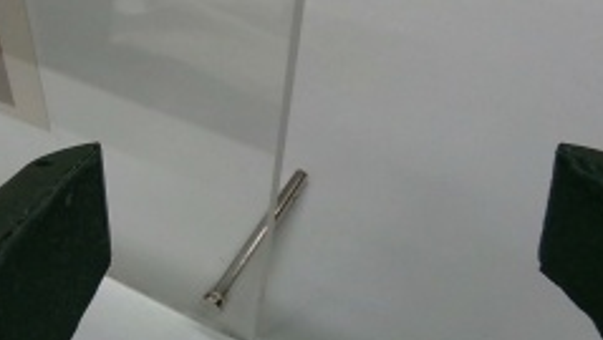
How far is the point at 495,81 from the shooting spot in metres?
0.257

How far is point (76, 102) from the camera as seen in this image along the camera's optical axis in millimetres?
151

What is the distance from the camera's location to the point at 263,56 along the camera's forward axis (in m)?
0.116

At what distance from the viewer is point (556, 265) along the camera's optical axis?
0.302 ft

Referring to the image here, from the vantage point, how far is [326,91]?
0.815 feet

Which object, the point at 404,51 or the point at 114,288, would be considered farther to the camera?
the point at 404,51

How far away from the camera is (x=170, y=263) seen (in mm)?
187

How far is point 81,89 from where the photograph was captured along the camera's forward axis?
0.481 ft

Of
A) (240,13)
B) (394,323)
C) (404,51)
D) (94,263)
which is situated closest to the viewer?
(94,263)

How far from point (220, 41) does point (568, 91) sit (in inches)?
7.69

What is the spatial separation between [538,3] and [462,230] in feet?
0.541

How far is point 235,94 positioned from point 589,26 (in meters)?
0.238

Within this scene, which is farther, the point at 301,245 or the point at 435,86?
the point at 435,86

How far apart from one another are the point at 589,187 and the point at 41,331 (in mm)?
81

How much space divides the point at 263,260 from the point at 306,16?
0.488ft

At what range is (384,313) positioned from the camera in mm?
182

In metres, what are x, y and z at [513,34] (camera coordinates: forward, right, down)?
(0.281, 0.108, -0.070)

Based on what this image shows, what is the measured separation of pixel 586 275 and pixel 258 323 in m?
0.113

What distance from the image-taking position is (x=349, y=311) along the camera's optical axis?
182 millimetres

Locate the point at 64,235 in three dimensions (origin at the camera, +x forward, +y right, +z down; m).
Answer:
(0.078, -0.034, 0.009)

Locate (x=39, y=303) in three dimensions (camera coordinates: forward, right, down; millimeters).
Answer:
(72, -35, 18)

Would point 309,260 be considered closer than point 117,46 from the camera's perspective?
No

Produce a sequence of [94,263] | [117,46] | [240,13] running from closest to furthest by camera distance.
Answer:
[94,263] < [240,13] < [117,46]
